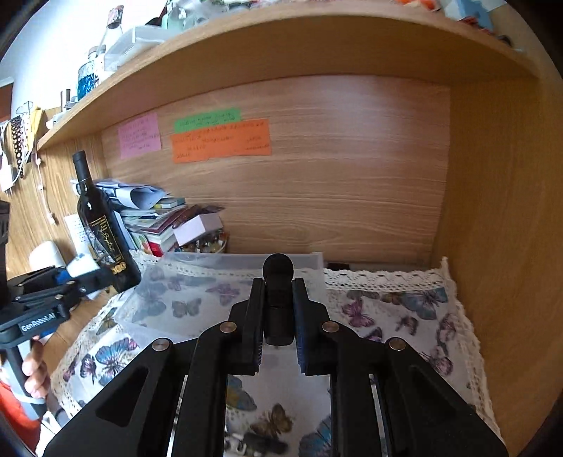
- more distant: the butterfly cloth at pixel [387, 309] or point [402, 188]: Point [402, 188].
- point [418, 277] distance from viewpoint: 30 cm.
- point [226, 263] z-depth: 35 cm.
- point [183, 263] camera depth: 37 cm.
- point [286, 91]/point [221, 130] farther from lens: Point [221, 130].
- distance from camera to point [406, 264]: 37 cm.
